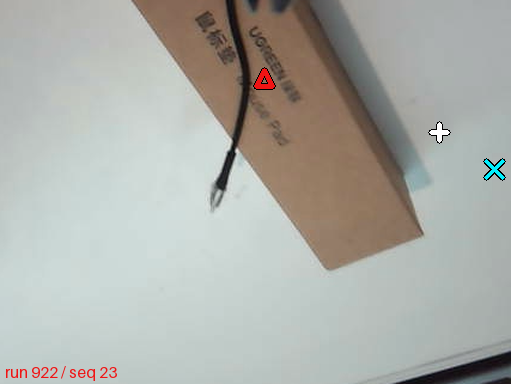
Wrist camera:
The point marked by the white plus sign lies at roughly 381 mm from the camera.
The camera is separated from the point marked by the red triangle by 290 mm.
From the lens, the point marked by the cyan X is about 397 mm away.
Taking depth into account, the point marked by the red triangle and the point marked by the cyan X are 199 mm apart.
